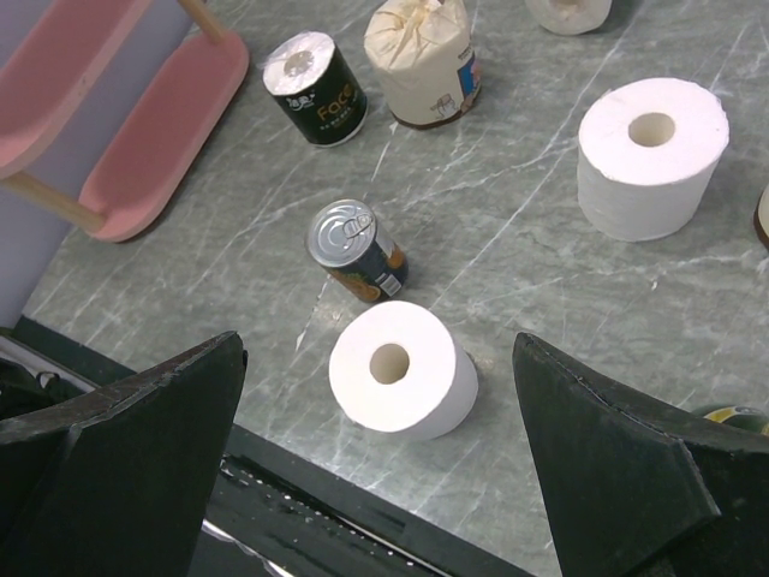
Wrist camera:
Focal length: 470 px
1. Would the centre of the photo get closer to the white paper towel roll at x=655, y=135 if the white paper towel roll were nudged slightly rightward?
No
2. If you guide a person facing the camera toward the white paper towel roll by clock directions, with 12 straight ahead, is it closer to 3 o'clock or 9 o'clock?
9 o'clock
